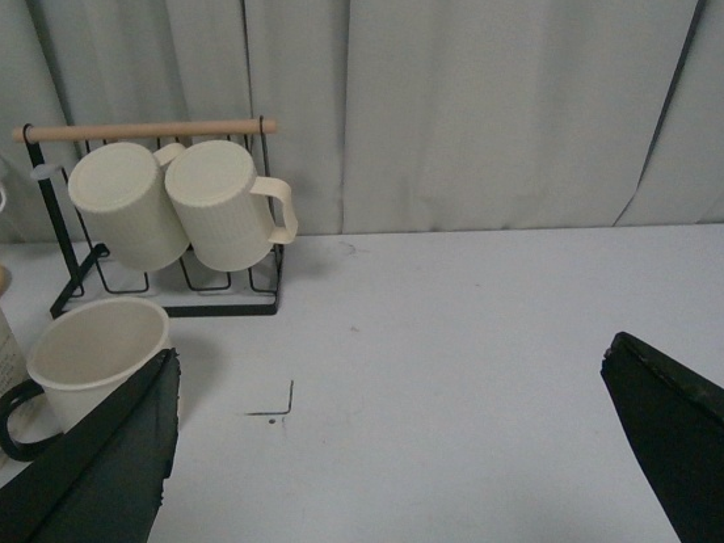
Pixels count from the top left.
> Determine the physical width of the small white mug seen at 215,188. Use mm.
Around 86 mm across.
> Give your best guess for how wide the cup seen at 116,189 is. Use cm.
About 7.0 cm across.
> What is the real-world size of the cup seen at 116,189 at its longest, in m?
I'd say 0.118 m.
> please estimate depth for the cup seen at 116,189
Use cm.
Around 42.6 cm.
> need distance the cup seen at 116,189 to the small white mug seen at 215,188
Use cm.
~8.2 cm
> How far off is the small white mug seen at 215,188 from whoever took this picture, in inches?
It's roughly 16.8 in from the lens.
